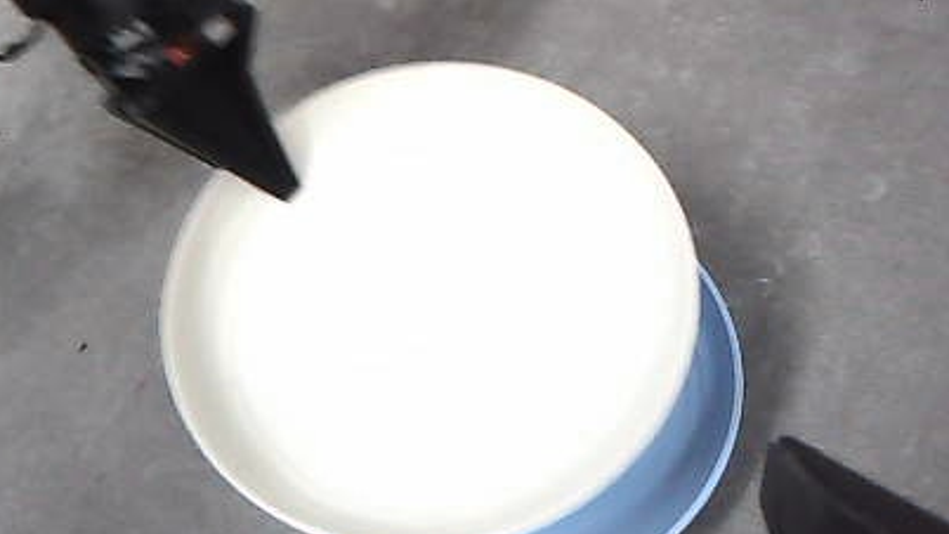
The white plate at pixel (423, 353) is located 27 centimeters from the end effector's fingertips.
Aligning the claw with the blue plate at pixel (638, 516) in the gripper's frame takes 10 centimeters right and 18 centimeters down.
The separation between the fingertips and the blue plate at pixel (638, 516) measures 31 centimeters.
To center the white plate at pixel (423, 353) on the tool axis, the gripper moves 2 centimeters right and 11 centimeters down.
